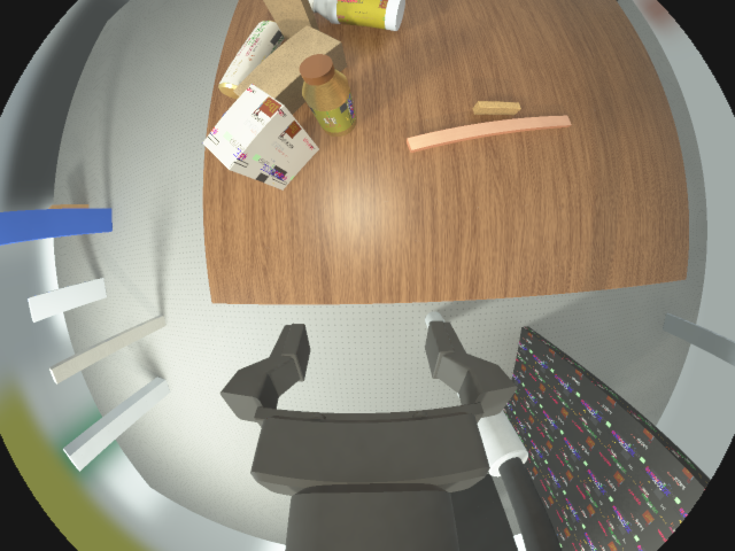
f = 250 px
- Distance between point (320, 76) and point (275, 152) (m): 0.089
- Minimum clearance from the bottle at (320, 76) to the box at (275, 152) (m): 0.022
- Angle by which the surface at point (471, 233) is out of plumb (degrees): 90
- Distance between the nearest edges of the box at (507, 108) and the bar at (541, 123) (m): 0.010
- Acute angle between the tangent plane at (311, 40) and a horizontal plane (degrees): 0
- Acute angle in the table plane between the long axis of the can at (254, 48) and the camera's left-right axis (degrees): 69
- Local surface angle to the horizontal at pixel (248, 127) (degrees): 0
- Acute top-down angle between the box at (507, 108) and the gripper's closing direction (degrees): 10
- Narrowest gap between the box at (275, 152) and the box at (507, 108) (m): 0.217
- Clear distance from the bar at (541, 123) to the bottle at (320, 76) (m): 0.069
